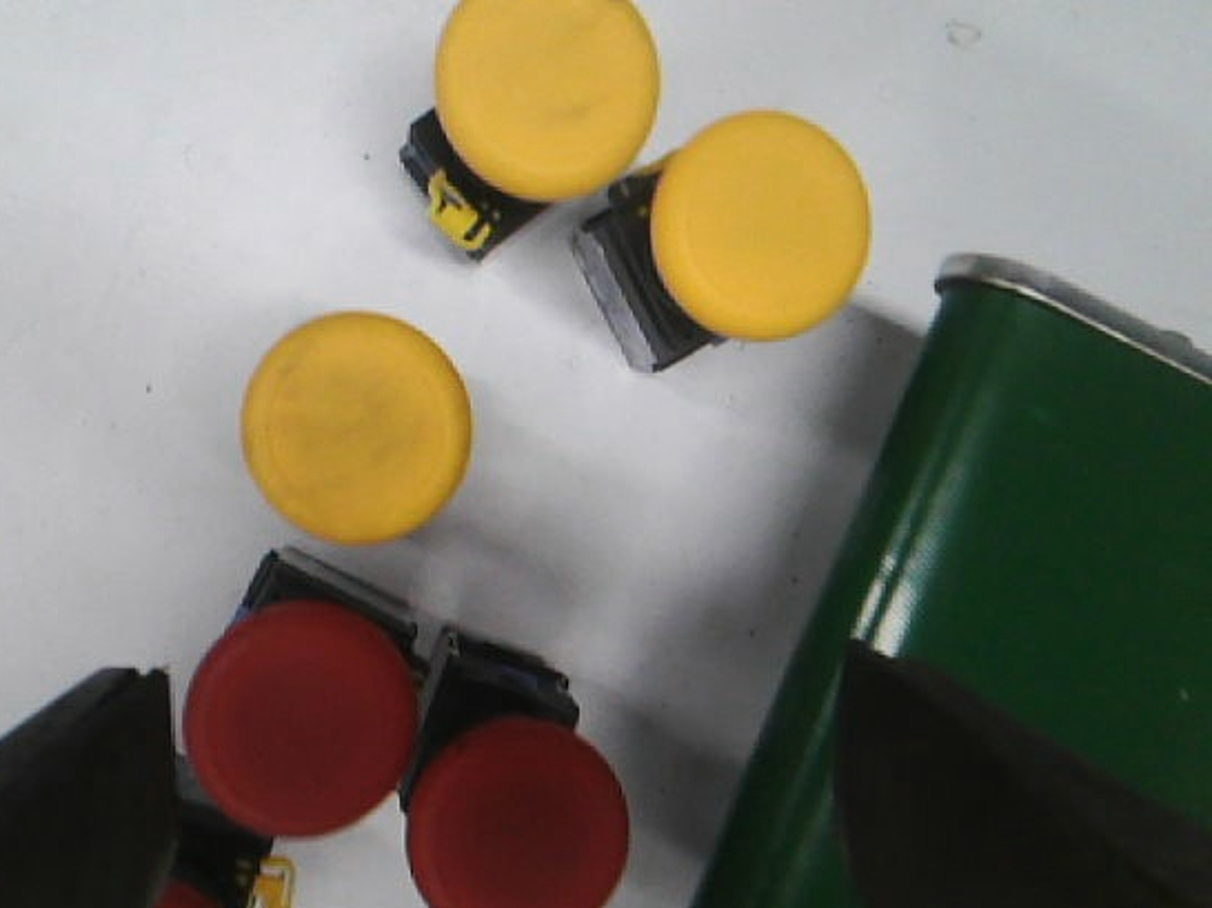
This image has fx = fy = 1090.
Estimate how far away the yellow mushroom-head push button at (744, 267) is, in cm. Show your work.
Physical size: about 3.6 cm
Endpoints: (685, 148), (780, 339)
Size in pixels = sqrt((780 - 685)^2 + (339 - 148)^2) = 213 px
Distance = focal length * physical size / size in pixels = 1090 * 3.6 / 213 = 18.4 cm
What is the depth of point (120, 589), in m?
0.248
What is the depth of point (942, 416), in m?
0.200
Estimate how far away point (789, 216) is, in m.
0.186
